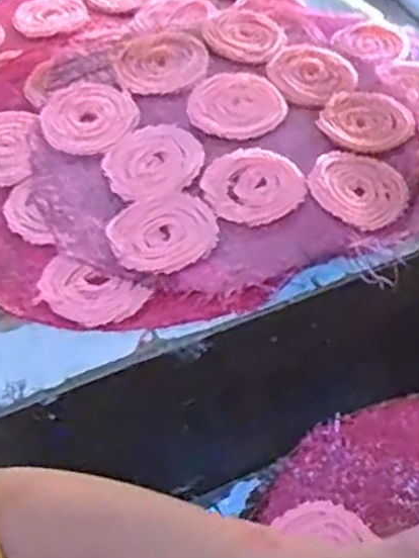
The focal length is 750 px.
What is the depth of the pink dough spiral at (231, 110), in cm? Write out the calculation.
Edges: (186, 106), (288, 106)
Real size ~ 9.3 cm
Size in pixels = 288 - 186 = 102 px
Distance from the camera = focal length * real size / size in pixels = 750 * 9.3 / 102 = 68.4 cm
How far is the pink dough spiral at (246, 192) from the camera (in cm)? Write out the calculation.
Edges: (199, 185), (306, 186)
Real size ~ 8.9 cm
Size in pixels = sqrt((306 - 199)**2 + (186 - 185)**2) = 107 px
Distance from the camera = focal length * real size / size in pixels = 750 * 8.9 / 107 = 62.4 cm
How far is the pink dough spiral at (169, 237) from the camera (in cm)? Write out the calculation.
Edges: (105, 231), (219, 231)
Real size ~ 8.9 cm
Size in pixels = 219 - 105 = 114 px
Distance from the camera = focal length * real size / size in pixels = 750 * 8.9 / 114 = 58.6 cm
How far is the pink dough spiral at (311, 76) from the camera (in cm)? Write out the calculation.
Edges: (266, 76), (358, 76)
Real size ~ 8.9 cm
Size in pixels = 358 - 266 = 92 px
Distance from the camera = focal length * real size / size in pixels = 750 * 8.9 / 92 = 72.6 cm
